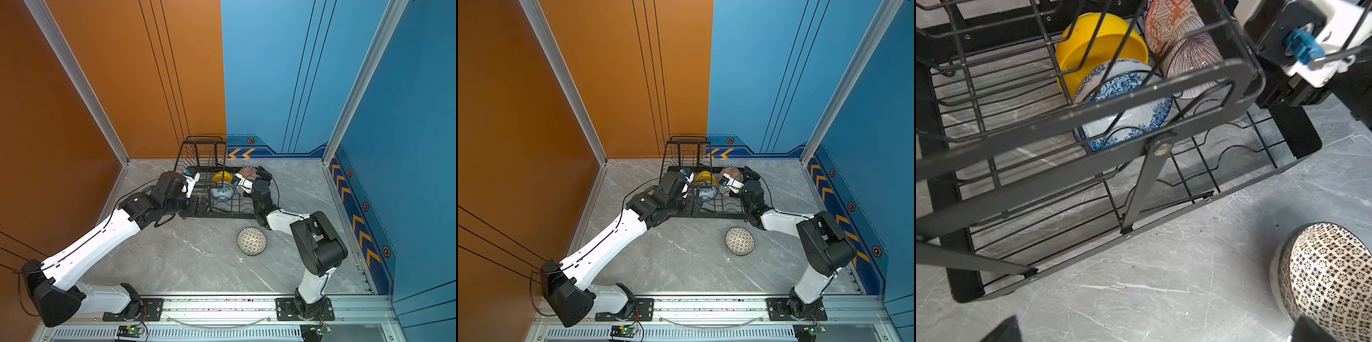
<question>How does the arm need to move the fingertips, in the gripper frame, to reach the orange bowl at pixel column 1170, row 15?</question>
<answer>Shift 1.9 centimeters right, 9.5 centimeters up and 31.2 centimeters forward.</answer>
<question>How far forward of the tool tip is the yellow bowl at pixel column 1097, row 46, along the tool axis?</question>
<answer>Estimated 25.5 centimeters.</answer>
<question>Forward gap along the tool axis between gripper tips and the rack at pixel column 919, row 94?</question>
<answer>25.2 centimeters.</answer>
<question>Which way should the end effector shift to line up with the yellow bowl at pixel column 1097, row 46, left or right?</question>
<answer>Pretty sure it's left.</answer>
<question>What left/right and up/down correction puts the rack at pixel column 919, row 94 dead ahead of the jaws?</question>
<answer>You'd go 25.8 centimeters left and 2.3 centimeters up.</answer>
